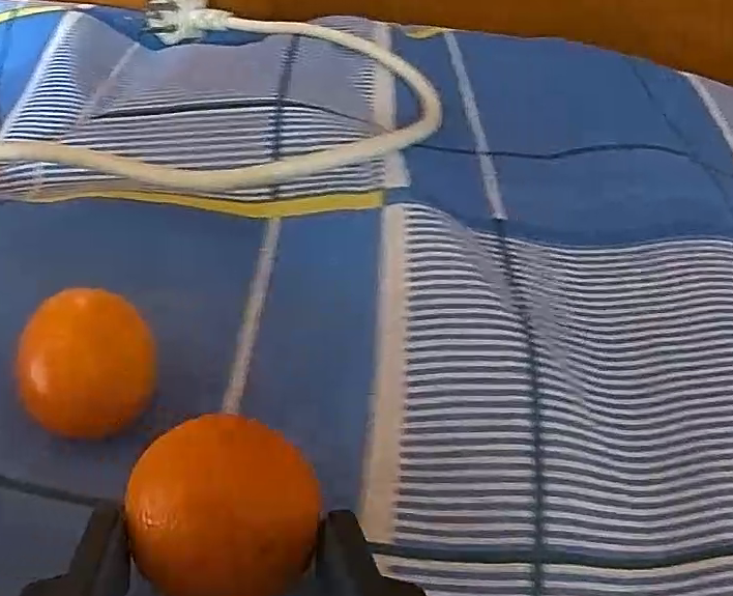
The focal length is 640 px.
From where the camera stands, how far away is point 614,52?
11.91 inches

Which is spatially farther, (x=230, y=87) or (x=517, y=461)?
(x=230, y=87)

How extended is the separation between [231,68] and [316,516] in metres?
0.21

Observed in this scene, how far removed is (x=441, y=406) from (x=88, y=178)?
138mm

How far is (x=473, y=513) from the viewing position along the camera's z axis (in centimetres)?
13.8

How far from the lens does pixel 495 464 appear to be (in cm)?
14.7

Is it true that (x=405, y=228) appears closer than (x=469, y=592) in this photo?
No

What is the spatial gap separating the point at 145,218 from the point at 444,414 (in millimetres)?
111

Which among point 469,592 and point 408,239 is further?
point 408,239

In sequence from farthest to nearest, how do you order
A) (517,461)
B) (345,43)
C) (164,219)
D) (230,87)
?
(345,43), (230,87), (164,219), (517,461)

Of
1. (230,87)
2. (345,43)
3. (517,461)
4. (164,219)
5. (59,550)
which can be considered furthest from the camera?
(345,43)

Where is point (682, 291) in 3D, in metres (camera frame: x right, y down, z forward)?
(0.103, -0.004, 0.187)

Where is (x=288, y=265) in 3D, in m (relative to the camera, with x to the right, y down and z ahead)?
(-0.023, -0.009, 0.187)

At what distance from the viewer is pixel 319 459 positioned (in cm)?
14.6

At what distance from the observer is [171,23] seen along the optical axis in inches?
12.26

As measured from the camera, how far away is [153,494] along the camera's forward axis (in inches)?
3.99

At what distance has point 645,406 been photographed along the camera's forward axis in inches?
6.25

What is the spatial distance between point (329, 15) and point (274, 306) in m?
0.22

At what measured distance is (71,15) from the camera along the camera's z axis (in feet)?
0.95

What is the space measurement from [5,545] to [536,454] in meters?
0.13

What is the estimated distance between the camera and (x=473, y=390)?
0.529ft

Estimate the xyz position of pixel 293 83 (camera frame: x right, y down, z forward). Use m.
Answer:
(-0.027, -0.087, 0.248)

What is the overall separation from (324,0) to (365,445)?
0.27 m
